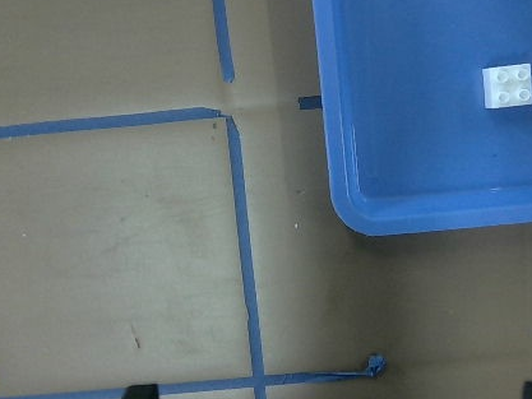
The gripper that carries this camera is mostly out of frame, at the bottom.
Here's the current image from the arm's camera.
### Advance the TCP 0.2m along its approach direction: would it remain short of the block at (508, 84)?
a. No
b. Yes
b

### What's the left-right and up-down distance between where the gripper is pointing and the block at (508, 84)?
a. right by 0.150m, then down by 0.095m
b. left by 0.150m, then down by 0.095m
c. right by 0.150m, then up by 0.095m
d. left by 0.150m, then up by 0.095m
c

